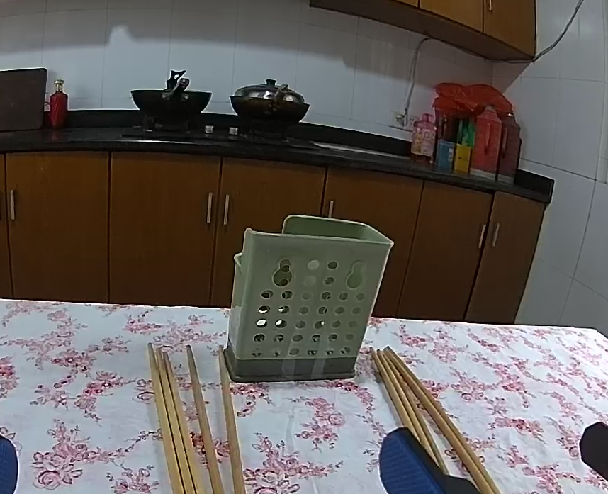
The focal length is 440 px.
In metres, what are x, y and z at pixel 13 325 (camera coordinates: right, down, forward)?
(-0.304, 0.077, 0.383)

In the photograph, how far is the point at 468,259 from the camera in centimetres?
186.1

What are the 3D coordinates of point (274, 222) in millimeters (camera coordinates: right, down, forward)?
(-104, -87, 1575)

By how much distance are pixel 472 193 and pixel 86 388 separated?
1753 mm

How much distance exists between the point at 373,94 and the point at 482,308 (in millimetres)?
1152

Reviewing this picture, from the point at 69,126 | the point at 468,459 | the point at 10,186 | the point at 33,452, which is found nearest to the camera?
the point at 33,452

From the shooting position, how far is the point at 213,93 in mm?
1903

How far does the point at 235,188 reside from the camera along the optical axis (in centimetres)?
150.0

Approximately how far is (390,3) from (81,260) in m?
1.670

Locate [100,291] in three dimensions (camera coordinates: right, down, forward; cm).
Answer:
(-73.4, 15.3, 146.4)

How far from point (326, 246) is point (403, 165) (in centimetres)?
144.5

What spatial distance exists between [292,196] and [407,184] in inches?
18.43

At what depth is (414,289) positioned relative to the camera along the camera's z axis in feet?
6.000

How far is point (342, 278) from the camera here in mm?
384

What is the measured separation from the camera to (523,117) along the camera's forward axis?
2.069 m

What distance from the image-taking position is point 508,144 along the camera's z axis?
201.4 cm

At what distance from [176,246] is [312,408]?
123.2cm

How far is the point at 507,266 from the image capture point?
1942 mm

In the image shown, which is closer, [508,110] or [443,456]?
[443,456]

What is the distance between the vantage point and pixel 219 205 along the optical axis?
150.0 centimetres

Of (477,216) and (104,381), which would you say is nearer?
(104,381)

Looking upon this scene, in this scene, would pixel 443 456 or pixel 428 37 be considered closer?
pixel 443 456

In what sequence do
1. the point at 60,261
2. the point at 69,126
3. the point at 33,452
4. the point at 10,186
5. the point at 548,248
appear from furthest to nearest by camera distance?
the point at 548,248 > the point at 69,126 > the point at 60,261 > the point at 10,186 > the point at 33,452
